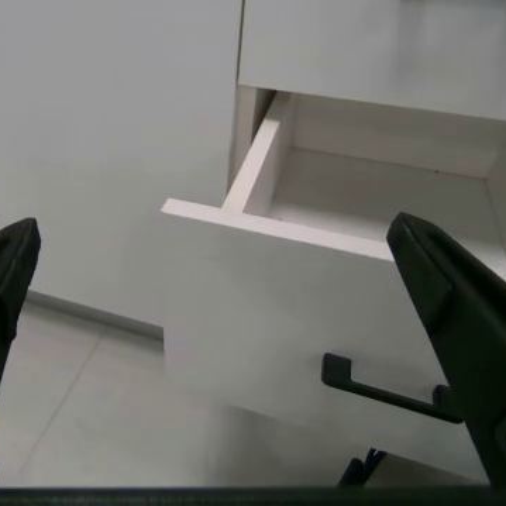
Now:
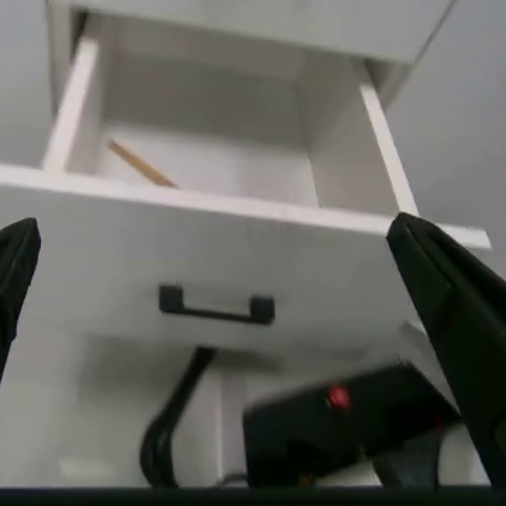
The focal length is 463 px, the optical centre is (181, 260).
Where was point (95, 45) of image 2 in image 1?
[276, 125]
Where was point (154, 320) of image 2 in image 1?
[314, 396]
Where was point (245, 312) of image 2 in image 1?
[428, 402]
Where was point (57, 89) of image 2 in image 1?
[235, 166]
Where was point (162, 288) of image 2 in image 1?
[327, 356]
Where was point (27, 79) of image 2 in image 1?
[210, 156]
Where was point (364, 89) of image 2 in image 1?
out of view
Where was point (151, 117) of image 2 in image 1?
[322, 202]
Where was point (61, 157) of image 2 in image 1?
[235, 212]
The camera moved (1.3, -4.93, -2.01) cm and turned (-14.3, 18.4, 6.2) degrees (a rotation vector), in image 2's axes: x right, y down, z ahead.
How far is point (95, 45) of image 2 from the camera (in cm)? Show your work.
Same point in image 1: (276, 125)
Lens distortion: small
Without the rotation = (276, 125) rotated by (14.3, -18.4, -6.2) degrees = (104, -14)
Parallax in y = -14 - 45 = -59 px
Pixels from centre = -14 - 260 = -274 px
Depth = (focal length · move down - pixels from centre · move ahead) / parallax = (463 · (-4.93) - (-274) · (-2.01)) / (-59) = (-2282.59 - 550.74) / (-59) = -2833.33 / (-59) = 48.0 cm
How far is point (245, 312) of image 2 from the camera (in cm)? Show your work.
Same point in image 1: (428, 402)
Lens distortion: small
Without the rotation = (428, 402) rotated by (14.3, -18.4, -6.2) degrees = (260, 257)
Parallax in y = 257 - 312 = -55 px
Pixels from centre = 257 - 260 = -3 px
Depth = (focal length · move down - pixels from centre · move ahead) / parallax = (463 · (-4.93) - (-3) · (-2.01)) / (-55) = (-2282.59 - 6.03) / (-55) = -2288.62 / (-55) = 41.6 cm
